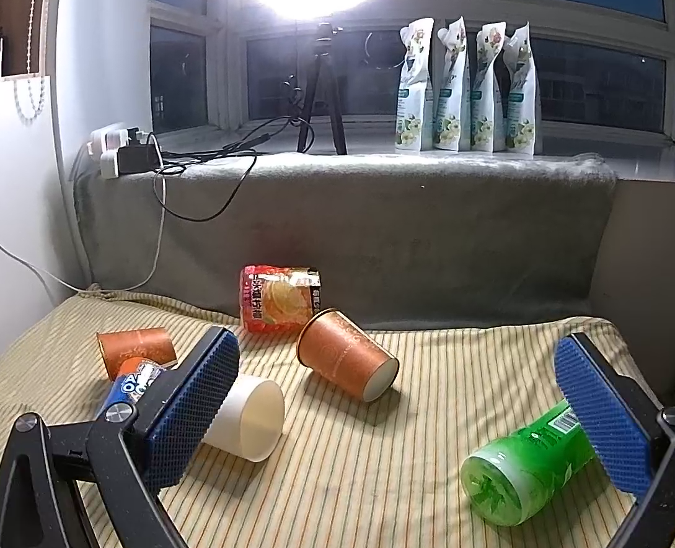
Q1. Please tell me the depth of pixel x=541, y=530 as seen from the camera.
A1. 20.2 cm

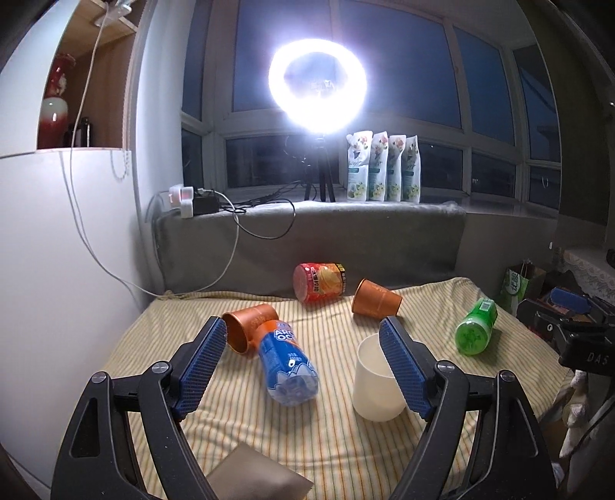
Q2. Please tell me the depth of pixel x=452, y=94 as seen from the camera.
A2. 110.2 cm

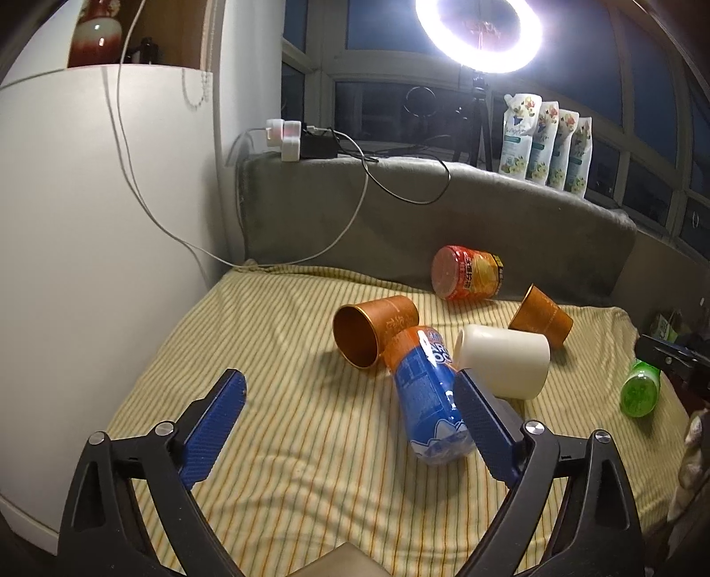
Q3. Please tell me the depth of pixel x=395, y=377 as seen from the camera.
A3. 24.8 cm

